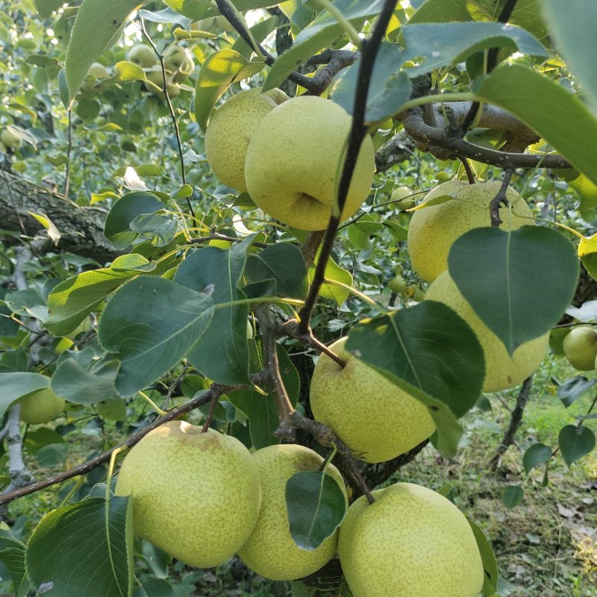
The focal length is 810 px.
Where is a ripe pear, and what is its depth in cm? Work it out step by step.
Pixel: (192, 492)
Edges: (142, 439), (239, 546)
Apparent size = sqrt((239 - 142)^2 + (546 - 439)^2) = 144 px
Physical size: about 8.6 cm
Depth = focal length * physical size / apparent size = 810 * 8.6 / 144 = 48.4 cm
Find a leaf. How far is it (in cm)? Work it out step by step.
Pixel: (425, 360)
Edges: (382, 316), (472, 407)
Apparent size = sqrt((472 - 382)^2 + (407 - 316)^2) = 128 px
Physical size: about 6.6 cm
Depth = focal length * physical size / apparent size = 810 * 6.6 / 128 = 41.8 cm
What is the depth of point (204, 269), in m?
0.492
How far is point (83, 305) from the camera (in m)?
0.580
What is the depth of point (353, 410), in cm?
50.7
